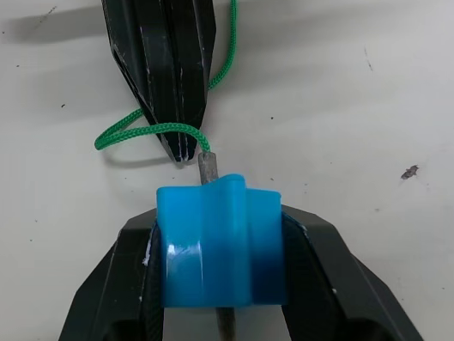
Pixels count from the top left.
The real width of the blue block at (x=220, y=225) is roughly twenty-nine millimetres.
